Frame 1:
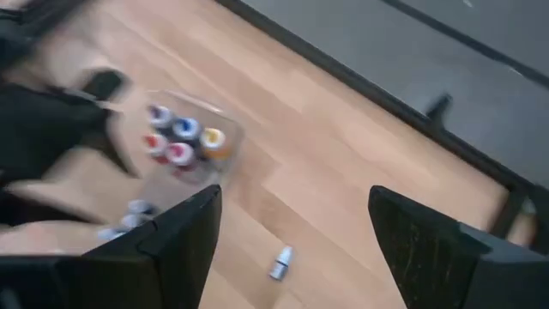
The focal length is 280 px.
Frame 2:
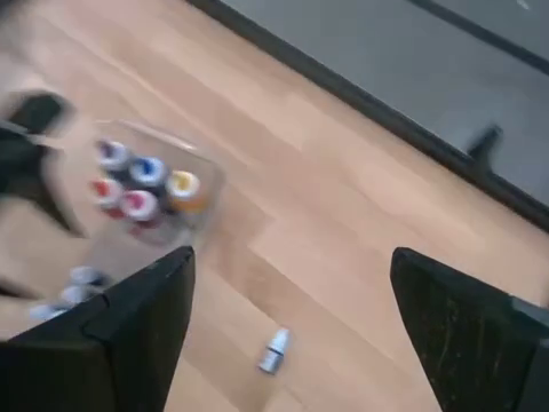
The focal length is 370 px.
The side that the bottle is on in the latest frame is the left.
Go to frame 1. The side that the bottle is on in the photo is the left.
